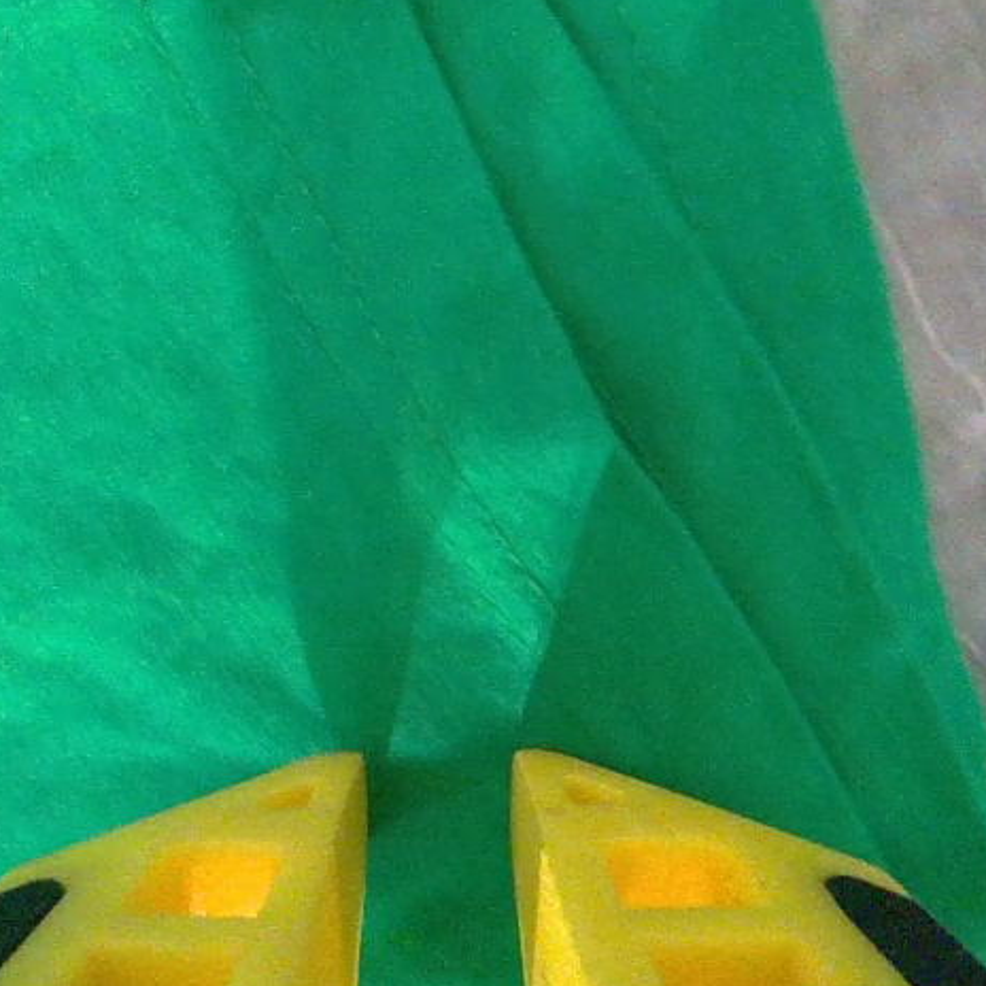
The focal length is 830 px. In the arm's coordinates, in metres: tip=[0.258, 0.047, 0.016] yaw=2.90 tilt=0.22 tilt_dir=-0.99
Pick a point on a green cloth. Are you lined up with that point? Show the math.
Green cloth: pixel (273, 368)
Where the gripper would land: (440, 786)
Gap right in the image ≈ -0.017 m
Gap up in the image ≈ 0.047 m
Image right, in the arm's axes = (cos(yaw), sin(yaw)) = (cos(2.90), sin(2.90)) = (-0.971, 0.239)
Image up, in the arm's axes = (-sin(yaw), cos(yaw)) = (-0.239, -0.971)
Move = gap right × image right + gap up × image up = -0.017 × (-0.971, 0.239) + 0.047 × (-0.239, -0.971) = (0.005, -0.050) m
Target = tip + move = (0.258, 0.047) + (0.005, -0.050) = (0.263, -0.003) m
Distance to move = √(0.005² + (-0.050)²) = 0.050 m
Lined up (within 0.02 m)? 0.050 ≥ 0.02, so no
